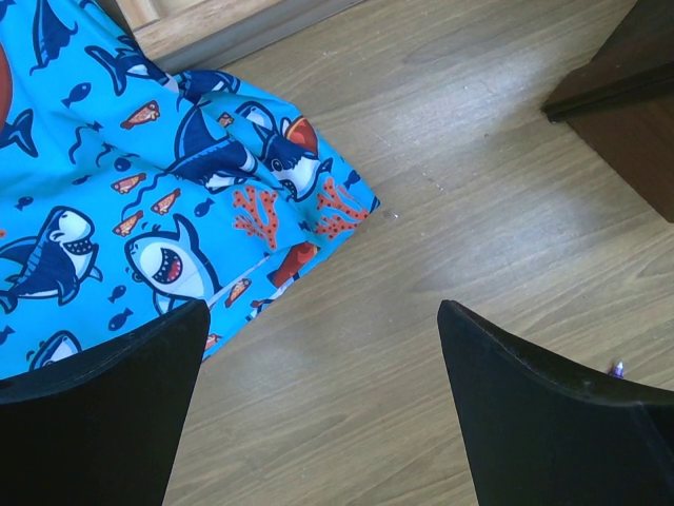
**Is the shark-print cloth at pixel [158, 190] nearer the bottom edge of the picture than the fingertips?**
No.

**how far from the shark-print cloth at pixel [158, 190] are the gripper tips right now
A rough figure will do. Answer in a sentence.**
I estimate 18 centimetres.

